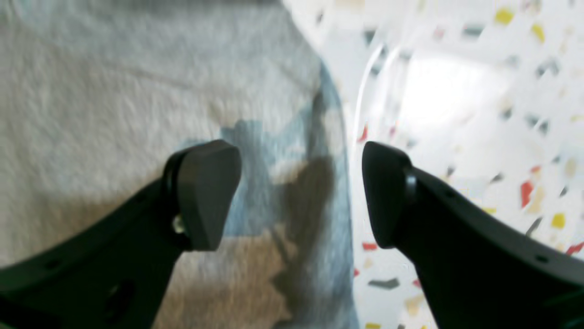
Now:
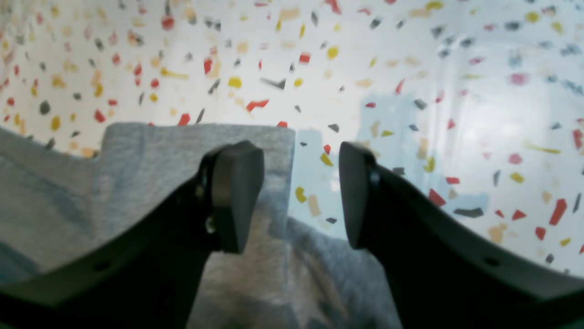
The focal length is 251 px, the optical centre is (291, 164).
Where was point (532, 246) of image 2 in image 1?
hidden
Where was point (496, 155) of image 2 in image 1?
hidden
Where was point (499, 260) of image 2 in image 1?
on the gripper
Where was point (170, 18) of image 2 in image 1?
out of view
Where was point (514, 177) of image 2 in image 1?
hidden
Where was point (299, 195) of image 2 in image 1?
hidden
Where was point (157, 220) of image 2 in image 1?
on the gripper
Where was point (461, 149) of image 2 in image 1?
hidden
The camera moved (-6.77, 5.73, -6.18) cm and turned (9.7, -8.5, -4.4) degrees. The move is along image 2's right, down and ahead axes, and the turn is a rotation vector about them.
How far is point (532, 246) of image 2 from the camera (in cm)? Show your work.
Match in image 1: hidden, so can't triangulate
Depth by eye ≈ 18.5 cm
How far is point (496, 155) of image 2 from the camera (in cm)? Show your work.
Match in image 1: hidden, so can't triangulate
Depth by eye ≈ 19.7 cm
